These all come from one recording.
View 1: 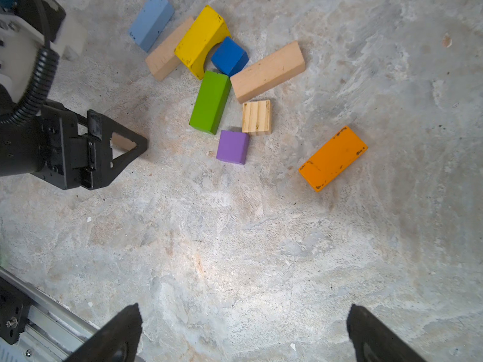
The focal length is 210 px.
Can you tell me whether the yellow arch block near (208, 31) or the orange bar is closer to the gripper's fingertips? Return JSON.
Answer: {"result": "orange bar"}
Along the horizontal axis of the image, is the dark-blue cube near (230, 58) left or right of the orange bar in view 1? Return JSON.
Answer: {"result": "left"}
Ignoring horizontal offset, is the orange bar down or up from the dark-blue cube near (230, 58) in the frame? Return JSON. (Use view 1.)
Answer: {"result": "down"}
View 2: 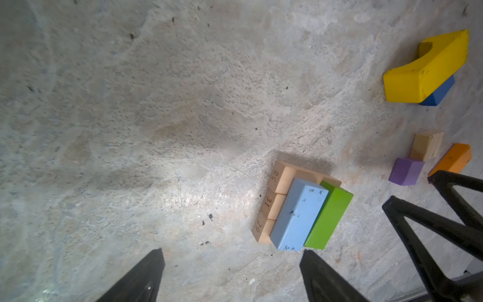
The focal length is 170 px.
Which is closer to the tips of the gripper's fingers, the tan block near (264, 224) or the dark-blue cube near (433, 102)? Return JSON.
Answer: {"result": "tan block"}
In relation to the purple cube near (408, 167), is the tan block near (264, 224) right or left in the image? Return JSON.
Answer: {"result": "left"}
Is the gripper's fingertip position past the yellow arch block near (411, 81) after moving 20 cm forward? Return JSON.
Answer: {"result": true}
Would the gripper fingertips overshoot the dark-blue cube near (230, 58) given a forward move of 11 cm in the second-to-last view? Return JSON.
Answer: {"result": false}
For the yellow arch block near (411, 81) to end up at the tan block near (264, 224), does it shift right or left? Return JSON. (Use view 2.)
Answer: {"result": "left"}
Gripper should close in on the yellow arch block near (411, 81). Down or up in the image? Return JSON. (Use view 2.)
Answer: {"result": "up"}
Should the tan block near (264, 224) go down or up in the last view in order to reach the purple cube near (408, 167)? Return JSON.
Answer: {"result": "up"}
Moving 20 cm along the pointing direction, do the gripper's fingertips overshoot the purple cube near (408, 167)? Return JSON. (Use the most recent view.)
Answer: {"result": true}
